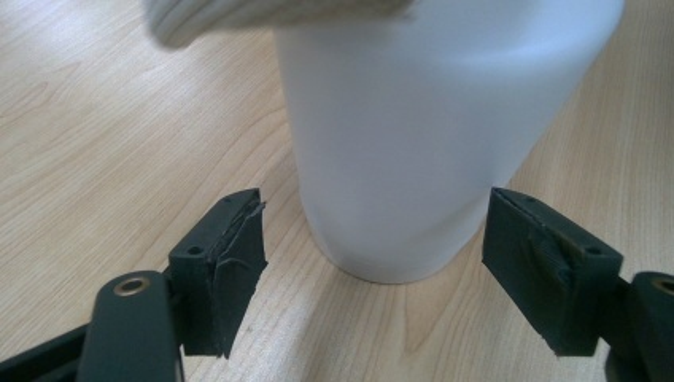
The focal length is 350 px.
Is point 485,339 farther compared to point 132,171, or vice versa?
point 132,171

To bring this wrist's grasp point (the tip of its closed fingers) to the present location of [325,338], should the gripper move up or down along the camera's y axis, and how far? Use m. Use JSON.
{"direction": "down", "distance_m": 0.057}

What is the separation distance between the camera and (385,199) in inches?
4.46

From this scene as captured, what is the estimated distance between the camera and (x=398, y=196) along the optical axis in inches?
4.39

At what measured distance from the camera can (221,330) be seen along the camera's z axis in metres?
0.075

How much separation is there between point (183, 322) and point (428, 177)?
0.245 feet

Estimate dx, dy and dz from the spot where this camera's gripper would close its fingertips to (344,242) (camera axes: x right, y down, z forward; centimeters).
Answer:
(-0.7, 1.5, 3.1)

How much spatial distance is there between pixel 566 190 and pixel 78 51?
338 millimetres

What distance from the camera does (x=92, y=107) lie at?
0.724ft

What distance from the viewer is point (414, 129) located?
0.090m

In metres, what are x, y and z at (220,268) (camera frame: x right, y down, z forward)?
(-0.025, 0.017, 0.074)

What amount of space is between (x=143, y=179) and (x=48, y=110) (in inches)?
3.71

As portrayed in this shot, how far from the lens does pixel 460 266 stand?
163 mm

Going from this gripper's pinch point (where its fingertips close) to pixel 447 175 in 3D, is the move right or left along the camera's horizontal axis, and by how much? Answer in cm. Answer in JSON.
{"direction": "right", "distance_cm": 2.0}

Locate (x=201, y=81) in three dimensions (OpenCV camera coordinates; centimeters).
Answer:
(-9.1, -7.4, 23.3)

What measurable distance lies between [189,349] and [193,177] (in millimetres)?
134

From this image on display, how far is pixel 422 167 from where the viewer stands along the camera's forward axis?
101mm

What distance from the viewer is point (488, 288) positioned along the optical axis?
157mm

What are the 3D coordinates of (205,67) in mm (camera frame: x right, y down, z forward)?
(-91, -86, 241)

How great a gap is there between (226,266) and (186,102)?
17.8 cm

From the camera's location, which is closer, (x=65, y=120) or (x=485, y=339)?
(x=485, y=339)

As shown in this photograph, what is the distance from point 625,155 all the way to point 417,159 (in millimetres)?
177

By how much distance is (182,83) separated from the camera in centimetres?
23.2

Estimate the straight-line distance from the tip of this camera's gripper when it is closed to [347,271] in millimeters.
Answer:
58

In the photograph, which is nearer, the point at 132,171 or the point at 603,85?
the point at 132,171

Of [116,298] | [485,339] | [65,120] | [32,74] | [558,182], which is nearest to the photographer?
[116,298]

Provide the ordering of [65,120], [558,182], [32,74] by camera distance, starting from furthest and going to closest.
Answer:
[32,74]
[65,120]
[558,182]
